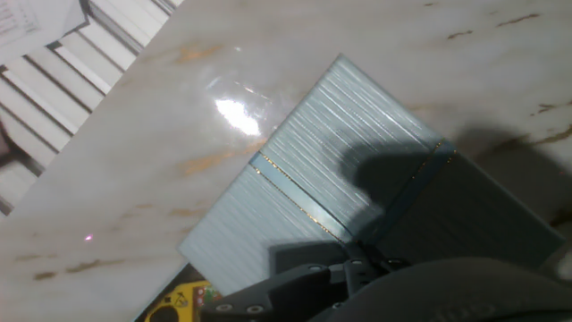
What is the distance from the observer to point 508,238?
17.3 cm

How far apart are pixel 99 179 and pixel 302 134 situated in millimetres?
245

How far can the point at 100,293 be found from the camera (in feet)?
1.186

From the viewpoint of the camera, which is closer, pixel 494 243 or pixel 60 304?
pixel 494 243

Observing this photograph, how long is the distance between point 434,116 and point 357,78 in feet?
0.661

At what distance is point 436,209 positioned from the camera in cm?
17.7

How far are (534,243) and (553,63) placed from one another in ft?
0.829

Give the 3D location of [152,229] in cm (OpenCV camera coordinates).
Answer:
(-12.3, 5.9, 35.9)

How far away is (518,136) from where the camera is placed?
35.9 cm

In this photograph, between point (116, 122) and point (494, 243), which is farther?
point (116, 122)

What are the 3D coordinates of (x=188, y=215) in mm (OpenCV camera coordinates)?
(-92, 47, 359)

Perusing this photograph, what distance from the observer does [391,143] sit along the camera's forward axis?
0.179 meters

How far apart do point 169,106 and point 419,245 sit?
25.3 centimetres

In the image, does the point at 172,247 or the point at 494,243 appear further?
the point at 172,247

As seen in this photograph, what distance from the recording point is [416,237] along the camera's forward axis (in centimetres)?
17.8

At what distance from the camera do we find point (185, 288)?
0.343 metres

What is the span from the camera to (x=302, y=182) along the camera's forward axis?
0.605 ft

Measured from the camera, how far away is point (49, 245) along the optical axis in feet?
1.175

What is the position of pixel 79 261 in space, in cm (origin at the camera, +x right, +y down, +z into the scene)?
(-18.7, 8.8, 35.9)

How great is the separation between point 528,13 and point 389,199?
0.278 meters

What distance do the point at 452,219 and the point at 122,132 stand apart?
0.285 metres
